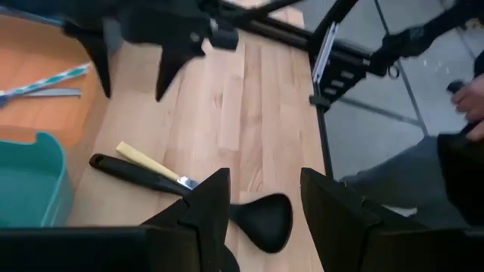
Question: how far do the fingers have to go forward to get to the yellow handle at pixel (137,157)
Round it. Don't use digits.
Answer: Twenty-seven centimetres.

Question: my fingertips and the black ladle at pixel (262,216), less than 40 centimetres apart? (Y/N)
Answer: Y.

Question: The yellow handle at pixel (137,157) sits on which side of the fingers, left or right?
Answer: Left.

